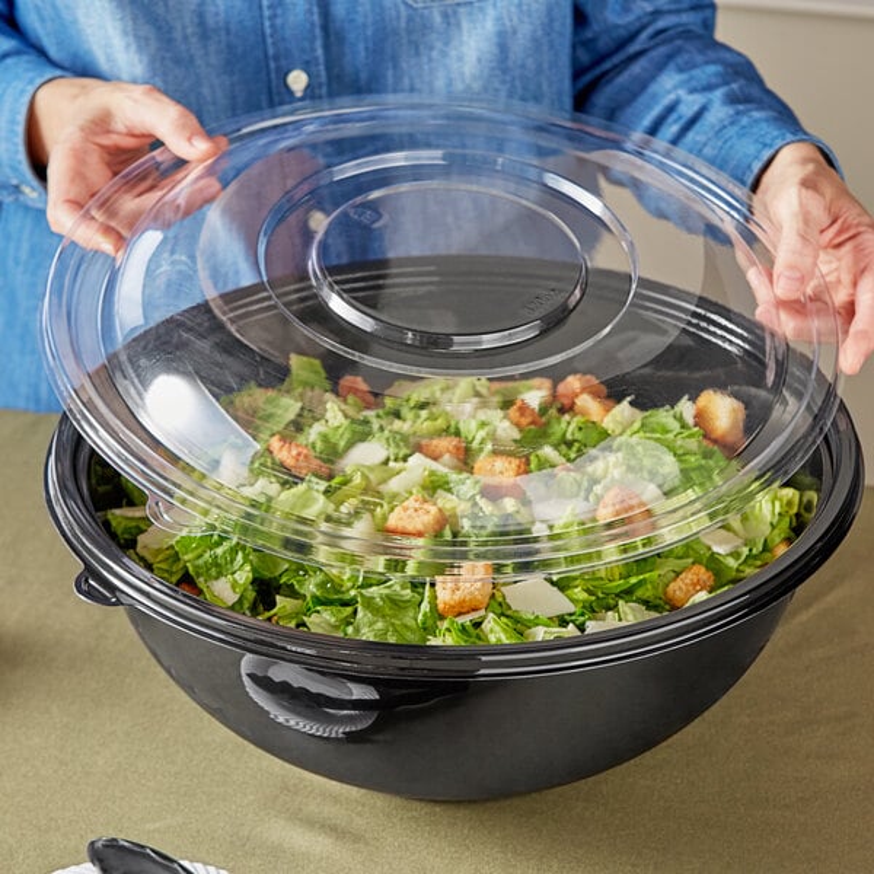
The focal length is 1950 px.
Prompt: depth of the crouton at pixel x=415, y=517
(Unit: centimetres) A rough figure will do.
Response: Its depth is about 86 cm.

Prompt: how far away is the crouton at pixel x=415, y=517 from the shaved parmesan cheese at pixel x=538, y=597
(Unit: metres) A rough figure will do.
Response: Roughly 0.11 m.

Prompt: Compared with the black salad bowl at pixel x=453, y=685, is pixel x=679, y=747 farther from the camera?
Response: yes

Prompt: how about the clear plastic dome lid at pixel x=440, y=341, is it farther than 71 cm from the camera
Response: yes

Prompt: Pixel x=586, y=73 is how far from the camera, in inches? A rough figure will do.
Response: About 54 in.

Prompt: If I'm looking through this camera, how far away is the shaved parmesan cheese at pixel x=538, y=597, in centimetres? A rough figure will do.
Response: It's 94 cm away.

